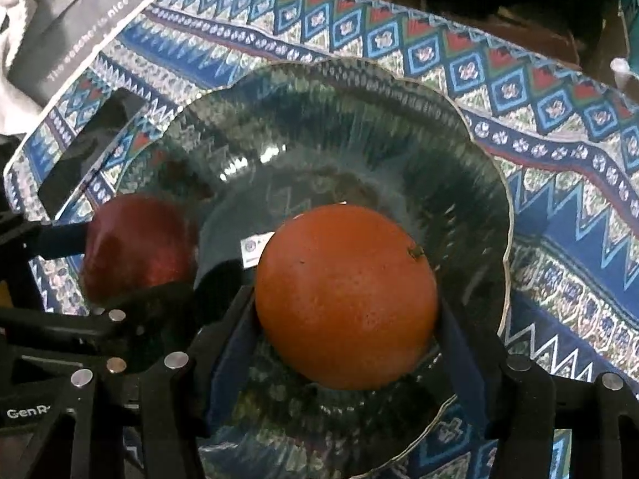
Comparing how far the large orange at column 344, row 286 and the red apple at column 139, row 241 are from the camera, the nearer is the large orange.
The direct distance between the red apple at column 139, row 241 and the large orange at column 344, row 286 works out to 10.6 cm.
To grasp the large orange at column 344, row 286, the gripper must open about 5.8 cm.
